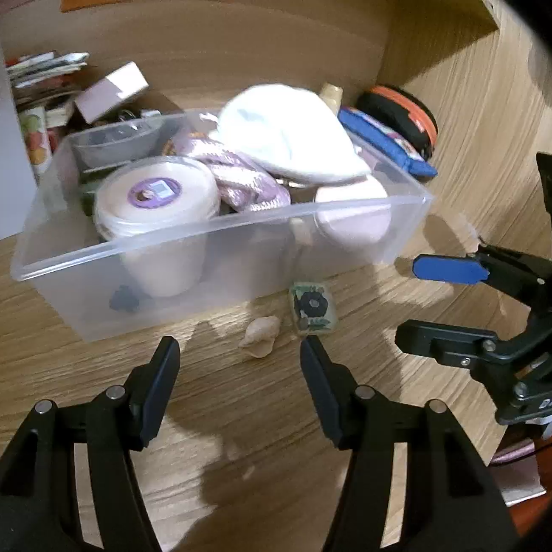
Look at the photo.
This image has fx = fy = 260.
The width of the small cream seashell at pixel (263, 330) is 1.8cm.
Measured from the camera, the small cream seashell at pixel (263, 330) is 14.5cm away.
